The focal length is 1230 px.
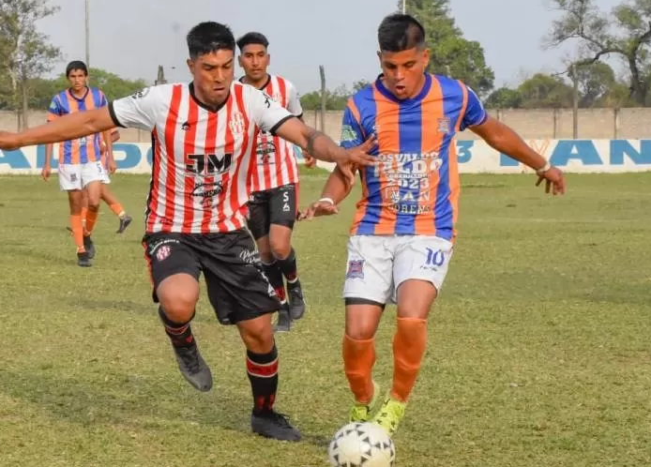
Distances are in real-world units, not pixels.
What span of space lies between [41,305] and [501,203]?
52.6 feet

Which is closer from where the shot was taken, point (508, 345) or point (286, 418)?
point (286, 418)

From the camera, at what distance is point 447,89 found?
5.97 metres

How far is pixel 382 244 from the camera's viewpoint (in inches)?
230

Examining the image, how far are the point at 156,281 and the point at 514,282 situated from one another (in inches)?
260

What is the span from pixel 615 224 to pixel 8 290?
35.9 feet

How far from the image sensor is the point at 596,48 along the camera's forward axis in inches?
2497

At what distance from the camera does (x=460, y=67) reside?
69.7 m

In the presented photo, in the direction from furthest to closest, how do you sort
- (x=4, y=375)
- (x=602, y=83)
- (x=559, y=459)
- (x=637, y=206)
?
(x=602, y=83), (x=637, y=206), (x=4, y=375), (x=559, y=459)

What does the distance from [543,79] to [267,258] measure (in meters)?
61.8

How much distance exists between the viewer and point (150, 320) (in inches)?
381

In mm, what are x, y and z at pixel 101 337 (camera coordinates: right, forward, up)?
(-1620, 8850, -751)

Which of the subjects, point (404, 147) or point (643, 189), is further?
point (643, 189)

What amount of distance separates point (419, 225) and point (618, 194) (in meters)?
22.9

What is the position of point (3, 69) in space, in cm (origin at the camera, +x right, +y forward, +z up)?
(-1470, 5565, 747)

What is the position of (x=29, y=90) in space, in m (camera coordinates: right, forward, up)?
(-13.41, 55.32, 6.49)

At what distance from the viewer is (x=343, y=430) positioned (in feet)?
17.1

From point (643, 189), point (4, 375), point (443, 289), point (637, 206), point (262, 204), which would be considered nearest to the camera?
point (4, 375)

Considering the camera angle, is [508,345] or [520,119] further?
[520,119]

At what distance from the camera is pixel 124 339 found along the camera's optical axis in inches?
345

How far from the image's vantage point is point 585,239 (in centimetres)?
1672

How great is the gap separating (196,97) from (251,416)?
163 cm

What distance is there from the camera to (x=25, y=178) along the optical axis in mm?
34565
